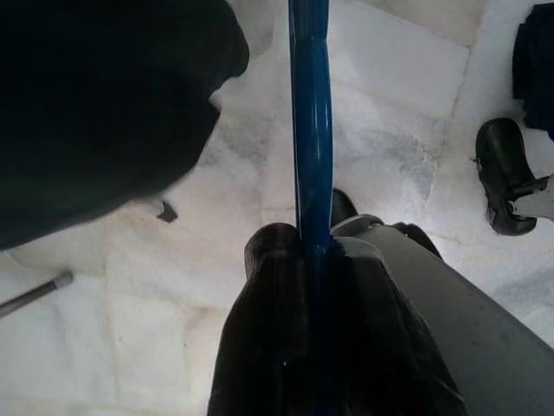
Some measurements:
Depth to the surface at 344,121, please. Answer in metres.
0.582 m
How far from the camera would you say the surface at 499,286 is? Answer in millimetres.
634 mm
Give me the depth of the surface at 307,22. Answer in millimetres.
85 mm
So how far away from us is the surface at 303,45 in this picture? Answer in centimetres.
8.4 cm
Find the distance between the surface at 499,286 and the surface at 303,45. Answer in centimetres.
69.7 cm
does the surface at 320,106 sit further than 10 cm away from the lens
nope
